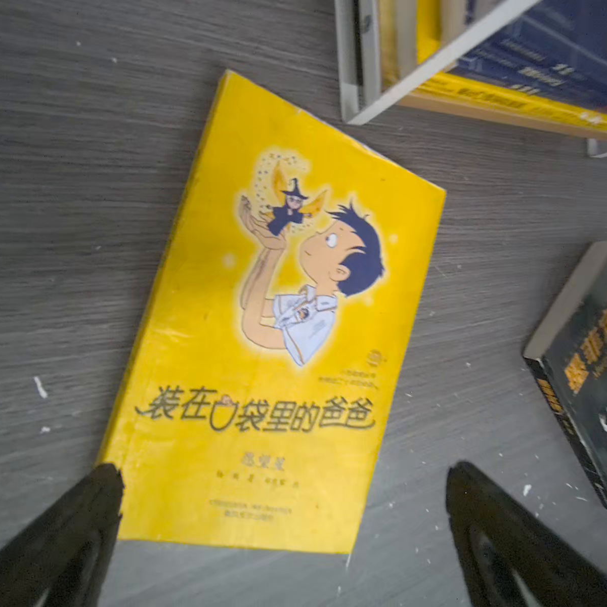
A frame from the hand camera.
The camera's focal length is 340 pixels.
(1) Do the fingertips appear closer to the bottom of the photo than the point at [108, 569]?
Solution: no
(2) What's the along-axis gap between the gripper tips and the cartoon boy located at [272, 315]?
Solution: approximately 9.2 cm
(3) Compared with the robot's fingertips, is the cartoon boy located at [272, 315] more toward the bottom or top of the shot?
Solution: top
